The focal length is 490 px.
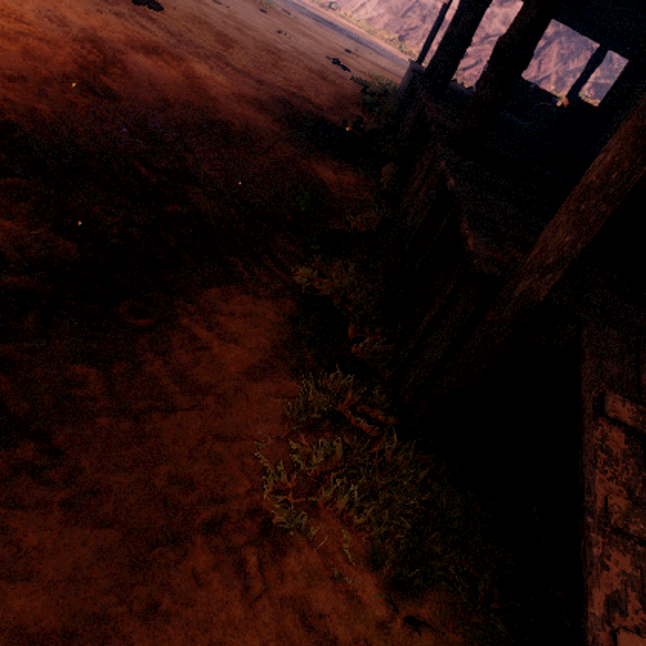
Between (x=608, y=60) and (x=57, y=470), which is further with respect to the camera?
(x=608, y=60)

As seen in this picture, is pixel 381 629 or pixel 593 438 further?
pixel 593 438

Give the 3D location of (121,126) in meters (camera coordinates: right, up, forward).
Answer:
(-1.76, 1.73, 4.29)

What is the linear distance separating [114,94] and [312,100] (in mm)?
4423

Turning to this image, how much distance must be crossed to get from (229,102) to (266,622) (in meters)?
6.12

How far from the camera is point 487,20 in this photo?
3890 centimetres

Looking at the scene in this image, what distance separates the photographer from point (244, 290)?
3074mm

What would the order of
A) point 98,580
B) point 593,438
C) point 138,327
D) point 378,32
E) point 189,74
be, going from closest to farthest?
point 98,580 < point 593,438 < point 138,327 < point 189,74 < point 378,32

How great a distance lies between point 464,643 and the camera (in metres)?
1.84

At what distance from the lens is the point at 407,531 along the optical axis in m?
2.12

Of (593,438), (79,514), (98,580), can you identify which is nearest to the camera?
(98,580)

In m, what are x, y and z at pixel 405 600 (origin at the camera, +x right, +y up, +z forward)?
(0.31, -1.04, 1.86)

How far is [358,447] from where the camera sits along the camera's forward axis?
230cm

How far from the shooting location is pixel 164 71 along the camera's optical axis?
614 centimetres

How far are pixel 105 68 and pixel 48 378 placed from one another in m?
4.66

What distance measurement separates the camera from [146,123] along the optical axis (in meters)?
4.58

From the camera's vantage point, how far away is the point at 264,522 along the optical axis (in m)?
1.92

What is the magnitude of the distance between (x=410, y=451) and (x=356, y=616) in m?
0.77

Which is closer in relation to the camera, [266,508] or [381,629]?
[381,629]

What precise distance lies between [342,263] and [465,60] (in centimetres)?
4138

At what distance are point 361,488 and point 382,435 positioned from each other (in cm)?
45

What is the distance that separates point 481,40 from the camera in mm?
38544

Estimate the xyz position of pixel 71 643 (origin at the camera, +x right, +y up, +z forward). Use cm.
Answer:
(-70, -89, 139)
